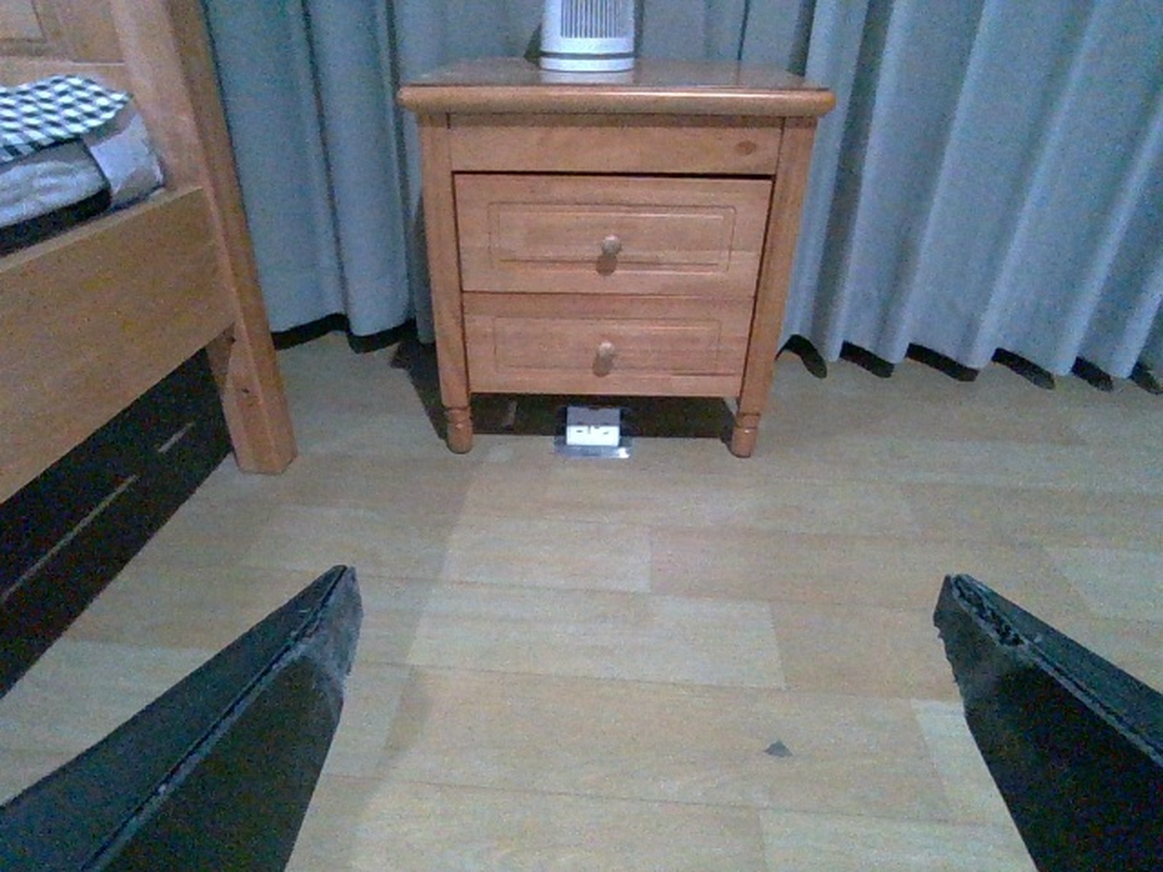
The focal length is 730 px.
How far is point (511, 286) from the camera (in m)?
0.931
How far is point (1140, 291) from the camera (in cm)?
118.5
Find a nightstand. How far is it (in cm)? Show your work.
Position in the image: (611, 217)
Opposite edges: (429, 254), (791, 259)
Span in pixels = sqrt((791 - 429)**2 + (259 - 254)**2) = 362 px
Physical span ~ 44.9 cm
Depth = focal length * physical span / span in pixels = 730 * 44.9 / 362 = 90.5 cm
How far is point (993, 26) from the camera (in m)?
1.011
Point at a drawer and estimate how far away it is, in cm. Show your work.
Position in the image: (538, 235)
Opposite edges: (459, 232), (762, 238)
Span in pixels = sqrt((762 - 459)**2 + (238 - 232)**2) = 303 px
Physical span ~ 37.5 cm
Depth = focal length * physical span / span in pixels = 730 * 37.5 / 303 = 90.3 cm
